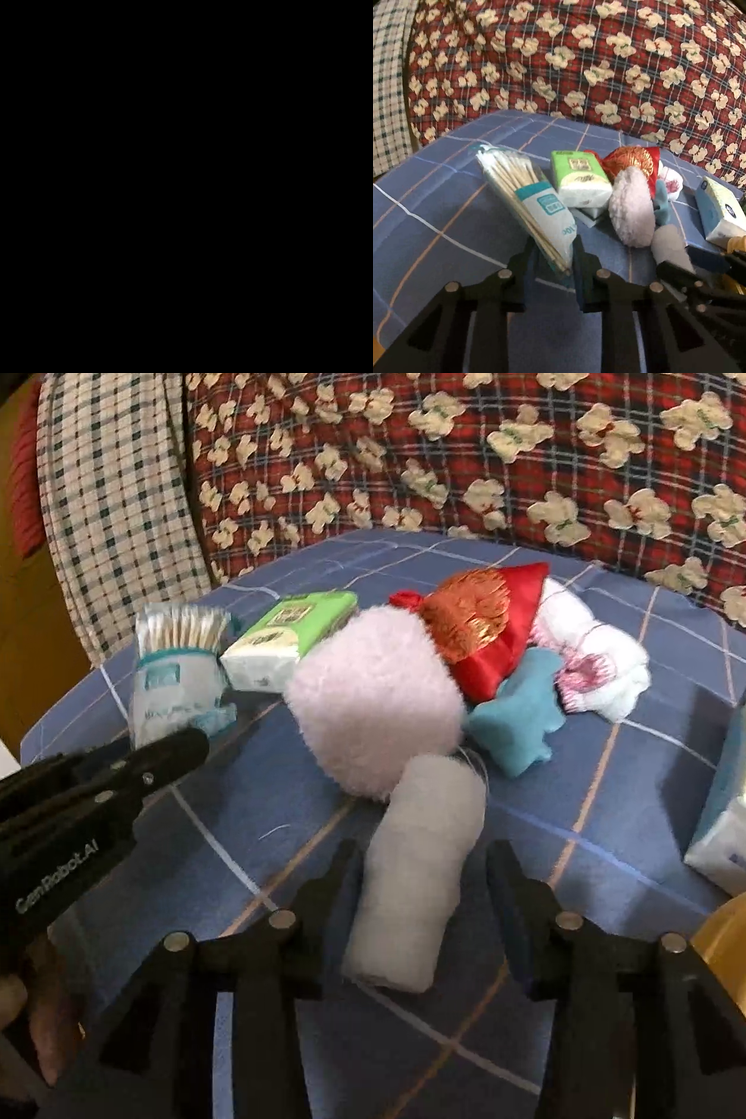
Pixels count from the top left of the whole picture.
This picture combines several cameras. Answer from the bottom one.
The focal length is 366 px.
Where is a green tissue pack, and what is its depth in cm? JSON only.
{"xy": [294, 632], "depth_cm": 15.6}
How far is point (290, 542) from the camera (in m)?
0.611
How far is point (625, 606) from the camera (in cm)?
29.3
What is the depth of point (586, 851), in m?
0.136
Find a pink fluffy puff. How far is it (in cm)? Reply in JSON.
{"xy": [371, 709], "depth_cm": 13.4}
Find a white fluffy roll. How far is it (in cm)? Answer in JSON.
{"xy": [419, 858], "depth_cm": 10.8}
